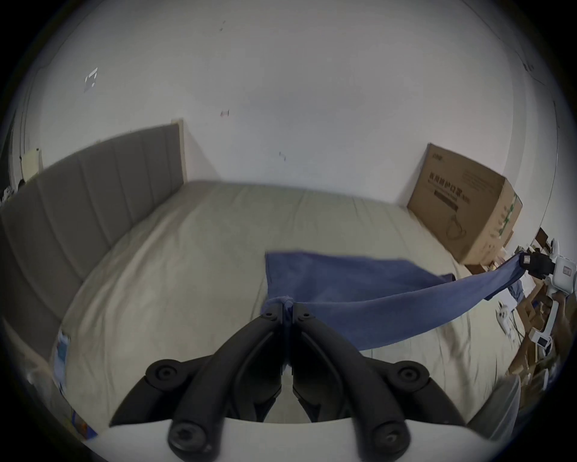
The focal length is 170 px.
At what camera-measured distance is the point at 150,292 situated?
0.305 m

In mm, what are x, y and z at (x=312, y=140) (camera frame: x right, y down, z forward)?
(127, -491, 835)

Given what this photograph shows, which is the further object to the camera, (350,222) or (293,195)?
(293,195)

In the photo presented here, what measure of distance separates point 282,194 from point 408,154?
85.6cm

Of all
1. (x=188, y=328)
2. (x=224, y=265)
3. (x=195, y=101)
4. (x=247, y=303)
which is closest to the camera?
(x=188, y=328)

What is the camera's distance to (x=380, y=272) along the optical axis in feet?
1.513

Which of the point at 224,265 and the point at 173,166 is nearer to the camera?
the point at 224,265

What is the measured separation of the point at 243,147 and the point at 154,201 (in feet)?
1.783

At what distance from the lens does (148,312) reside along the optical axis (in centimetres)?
26.4

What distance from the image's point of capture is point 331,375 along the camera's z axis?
0.050 meters

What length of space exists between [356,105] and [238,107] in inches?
24.64

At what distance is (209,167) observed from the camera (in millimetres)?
903

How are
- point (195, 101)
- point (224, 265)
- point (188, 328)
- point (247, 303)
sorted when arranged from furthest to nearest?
point (195, 101) > point (224, 265) > point (247, 303) > point (188, 328)

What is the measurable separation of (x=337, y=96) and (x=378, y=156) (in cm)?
42.5

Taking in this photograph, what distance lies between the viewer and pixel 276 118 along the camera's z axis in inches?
30.11

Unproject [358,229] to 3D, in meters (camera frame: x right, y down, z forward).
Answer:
(0.284, -0.010, 0.665)

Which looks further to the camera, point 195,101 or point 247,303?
point 195,101

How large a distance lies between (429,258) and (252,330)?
79.1 cm

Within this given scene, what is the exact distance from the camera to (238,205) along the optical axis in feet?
2.295

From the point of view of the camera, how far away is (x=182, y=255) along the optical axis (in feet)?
1.394

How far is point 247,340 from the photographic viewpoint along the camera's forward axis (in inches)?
2.65

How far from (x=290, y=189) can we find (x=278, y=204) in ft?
0.650

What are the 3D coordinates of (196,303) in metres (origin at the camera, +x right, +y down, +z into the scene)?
(-0.200, 0.157, 0.318)
